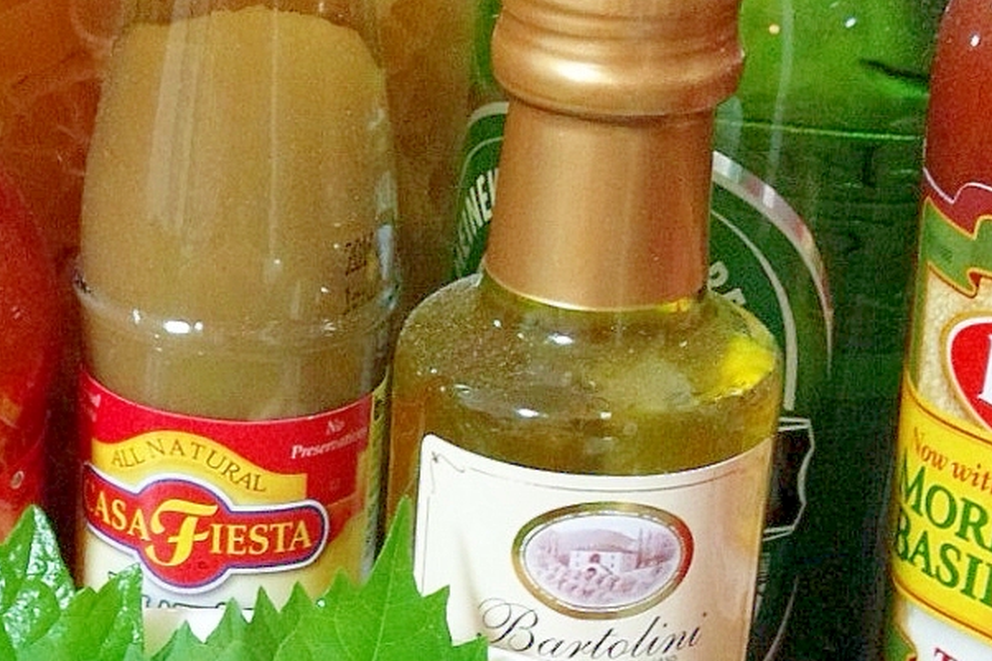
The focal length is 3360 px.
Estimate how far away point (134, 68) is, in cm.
43.9
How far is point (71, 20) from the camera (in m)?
0.470
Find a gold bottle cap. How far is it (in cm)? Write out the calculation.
Pixel: (618, 17)
Opposite edges: (496, 18), (737, 12)
Span in pixels = sqrt((737 - 496)^2 + (18 - 12)^2) = 241 px
Physical span ≈ 2.7 cm
Distance = focal length * physical span / span in pixels = 3360 * 2.7 / 241 = 37.6 cm
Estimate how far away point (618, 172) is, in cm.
39.1
